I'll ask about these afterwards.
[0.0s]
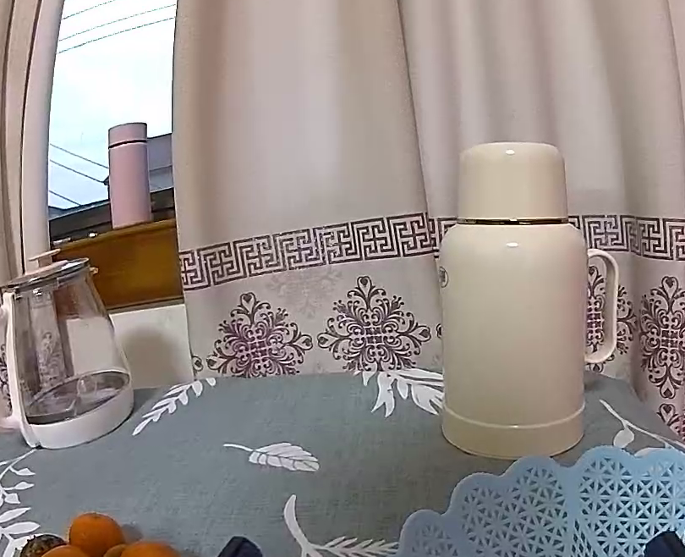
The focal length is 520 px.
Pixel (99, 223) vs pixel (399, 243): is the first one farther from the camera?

yes

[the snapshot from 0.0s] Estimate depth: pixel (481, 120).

It's 62.4 cm away.

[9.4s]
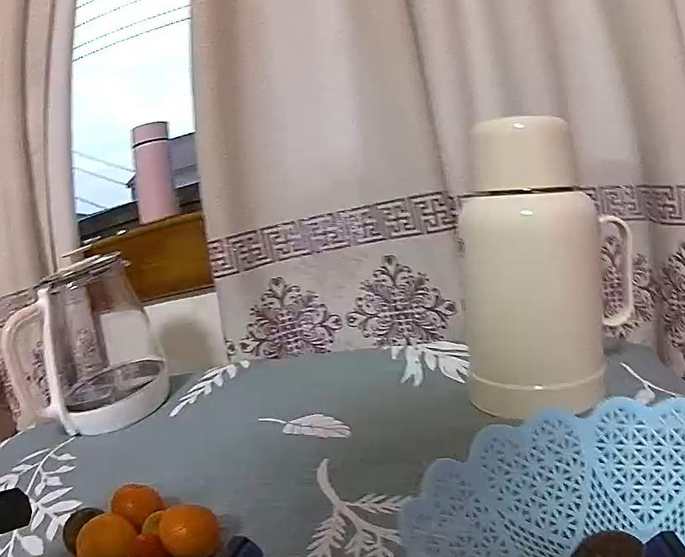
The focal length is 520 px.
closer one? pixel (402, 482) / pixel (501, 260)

Pixel (402, 482) is closer to the camera.

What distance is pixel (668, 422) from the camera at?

I'd estimate 24.7 cm.

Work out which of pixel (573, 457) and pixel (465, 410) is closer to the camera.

Pixel (573, 457) is closer.

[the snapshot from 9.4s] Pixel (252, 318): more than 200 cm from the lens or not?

no

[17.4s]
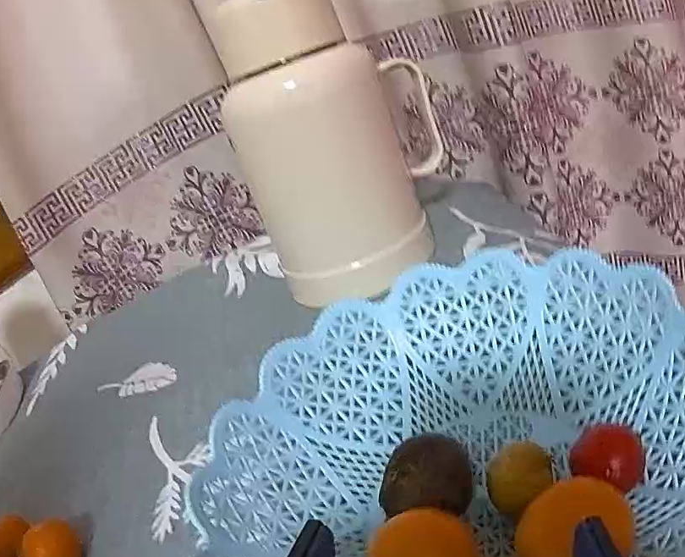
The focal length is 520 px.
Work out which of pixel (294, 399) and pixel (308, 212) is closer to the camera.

Pixel (294, 399).

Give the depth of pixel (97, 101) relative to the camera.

Estimated at 56.4 cm.

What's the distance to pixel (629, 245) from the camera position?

Roughly 70.3 cm.

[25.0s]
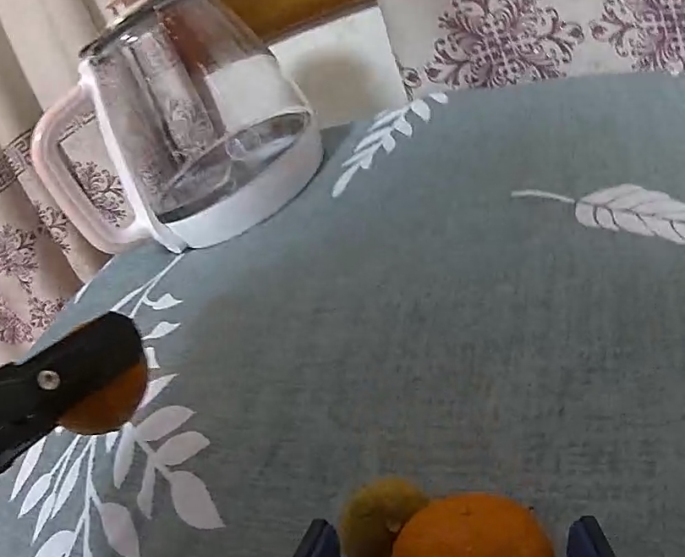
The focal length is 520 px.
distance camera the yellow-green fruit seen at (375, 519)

Roughly 12.5 cm.

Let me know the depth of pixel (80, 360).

Somewhere near 13.2 cm.

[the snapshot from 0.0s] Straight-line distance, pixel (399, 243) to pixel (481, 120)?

roughly 18.9 cm

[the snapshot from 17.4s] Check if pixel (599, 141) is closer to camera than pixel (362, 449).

no

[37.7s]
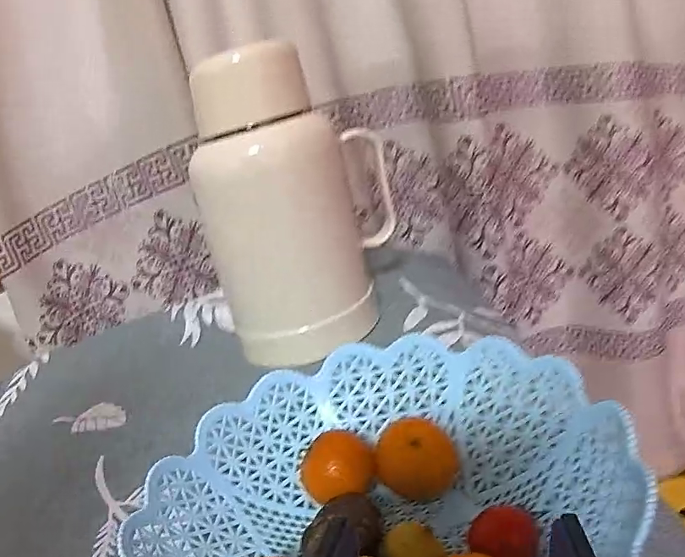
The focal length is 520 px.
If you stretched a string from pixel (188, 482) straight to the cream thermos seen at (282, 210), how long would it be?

Just about 20.6 cm.

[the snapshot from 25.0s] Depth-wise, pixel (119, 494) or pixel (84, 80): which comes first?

It looks like pixel (119, 494) is nearer.

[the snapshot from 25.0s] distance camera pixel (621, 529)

The camera is 10.9 cm from pixel (621, 529).

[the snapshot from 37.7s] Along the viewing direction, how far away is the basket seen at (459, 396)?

The basket seen at (459, 396) sits about 25.6 cm away.

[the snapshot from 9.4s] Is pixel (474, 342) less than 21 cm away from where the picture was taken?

no

